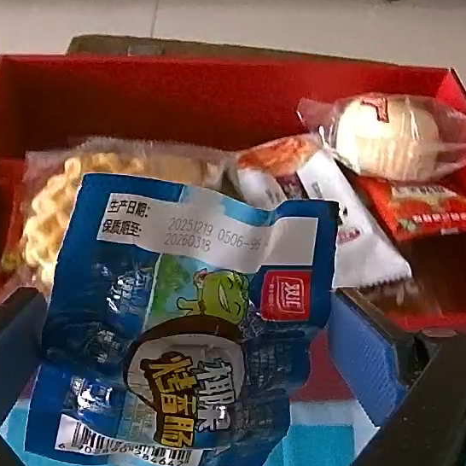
the round bun at (385, 136) - width (cm) ... 6.1
far object the blue packet vs the red box at (38, 101) ... red box
the round bun at (385, 136) depth from viewpoint (cm) ... 33.8
